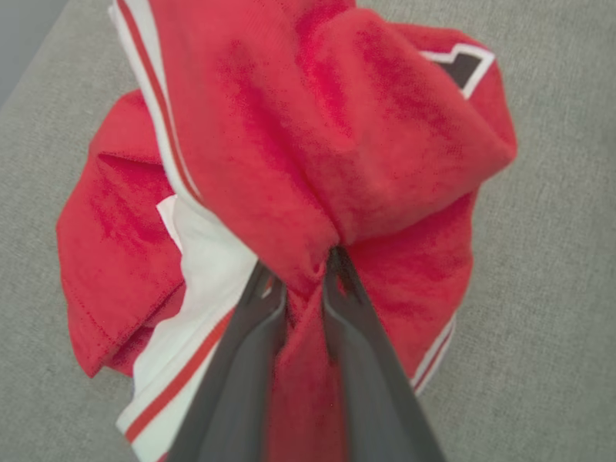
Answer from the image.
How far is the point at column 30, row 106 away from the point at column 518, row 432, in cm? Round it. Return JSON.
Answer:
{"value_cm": 36}
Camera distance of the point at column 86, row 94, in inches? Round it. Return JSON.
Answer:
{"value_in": 10}
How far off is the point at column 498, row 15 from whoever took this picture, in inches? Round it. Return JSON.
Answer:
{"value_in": 9}
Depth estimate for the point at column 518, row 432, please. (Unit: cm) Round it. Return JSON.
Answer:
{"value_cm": 18}
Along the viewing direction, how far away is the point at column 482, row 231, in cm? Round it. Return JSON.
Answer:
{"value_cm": 20}
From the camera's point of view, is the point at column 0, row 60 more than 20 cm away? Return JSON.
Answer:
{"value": true}
